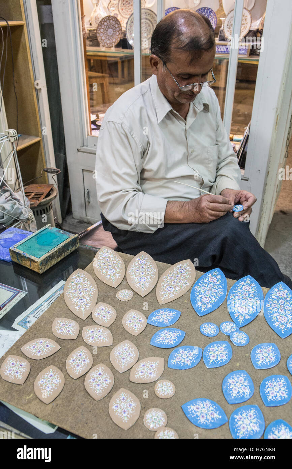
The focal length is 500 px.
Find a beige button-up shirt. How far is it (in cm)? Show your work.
Pixel: (160, 155)
Opposite edges: (98, 200), (219, 113)
Size in the image = √((219 − 98)² + (200 − 113)²) = 149 px
Real size ≈ 37.6 cm
Depth = focal length × real size ÷ size in the image = 500 × 37.6 ÷ 149 = 126.2 cm
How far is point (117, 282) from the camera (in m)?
1.00
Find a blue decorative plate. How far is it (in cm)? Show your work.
Pixel: (244, 300)
Opposite edges: (239, 327), (250, 275)
Size in the image = √((250 − 239)² + (327 − 275)²) = 53 px
Real size ≈ 10.2 cm
Depth = focal length × real size ÷ size in the image = 500 × 10.2 ÷ 53 = 96.2 cm
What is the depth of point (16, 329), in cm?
98.6
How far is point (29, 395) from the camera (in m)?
0.82
